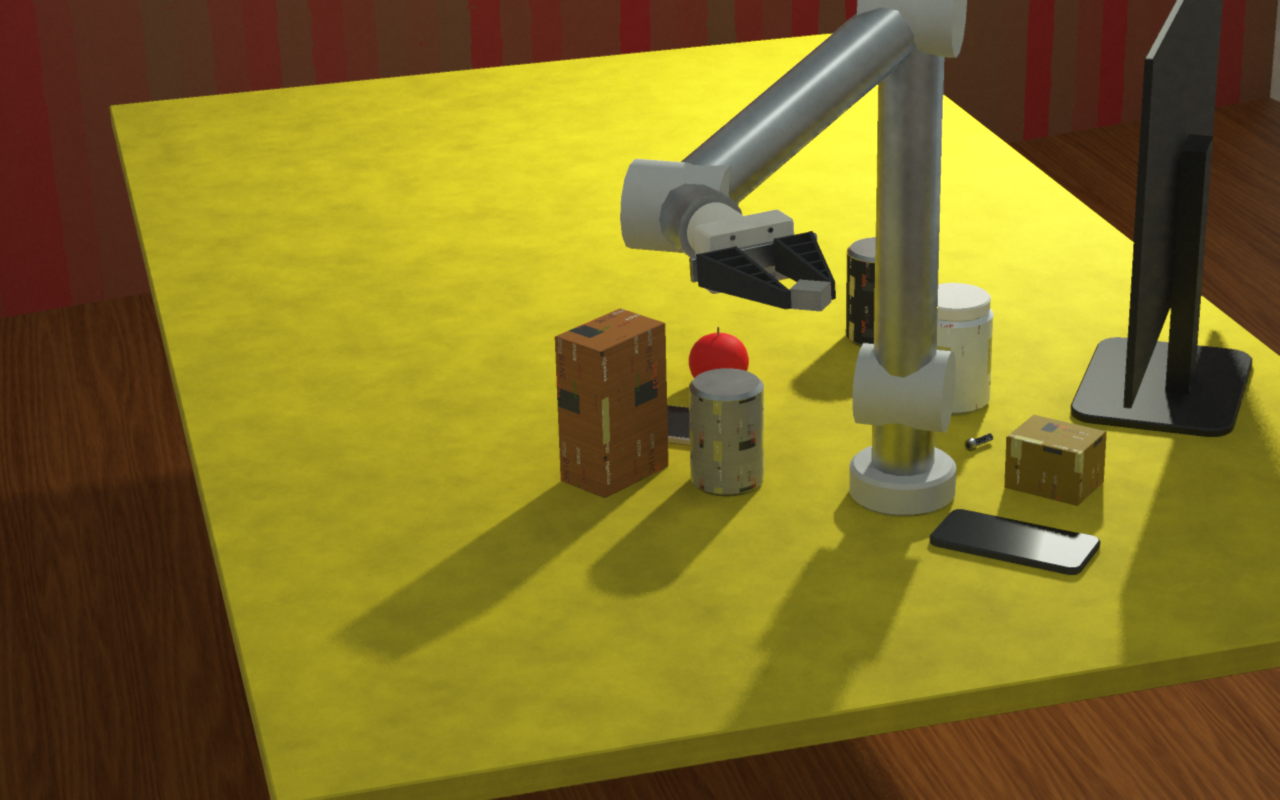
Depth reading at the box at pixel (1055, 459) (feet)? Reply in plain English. Looking through the camera, the box at pixel (1055, 459) is about 7.9 ft away.
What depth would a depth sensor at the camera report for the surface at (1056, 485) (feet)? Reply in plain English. In this image, the depth of the surface at (1056, 485) is roughly 8.0 ft.
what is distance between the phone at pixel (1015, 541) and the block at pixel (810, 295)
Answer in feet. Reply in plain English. The real-world distance between the phone at pixel (1015, 541) and the block at pixel (810, 295) is approximately 1.7 ft.
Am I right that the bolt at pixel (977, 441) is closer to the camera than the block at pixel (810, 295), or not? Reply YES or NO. NO
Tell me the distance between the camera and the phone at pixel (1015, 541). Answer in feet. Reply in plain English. Along the camera's viewing axis, the phone at pixel (1015, 541) is 7.7 ft out.
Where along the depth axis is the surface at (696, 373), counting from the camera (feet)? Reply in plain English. The distance between the lens and the surface at (696, 373) is 8.8 ft.
